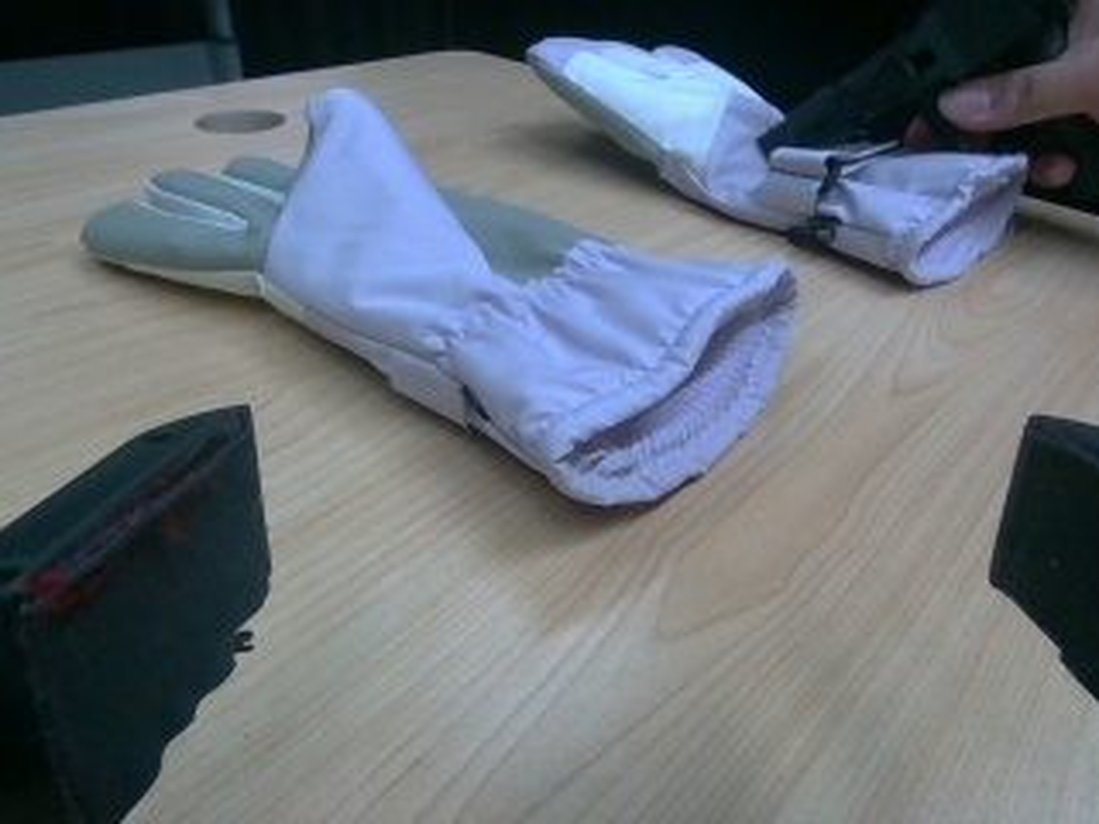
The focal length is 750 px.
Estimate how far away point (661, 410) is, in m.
0.189
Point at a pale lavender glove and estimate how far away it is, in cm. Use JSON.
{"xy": [911, 211], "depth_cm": 29.7}
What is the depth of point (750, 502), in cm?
19.3
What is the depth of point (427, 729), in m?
0.138
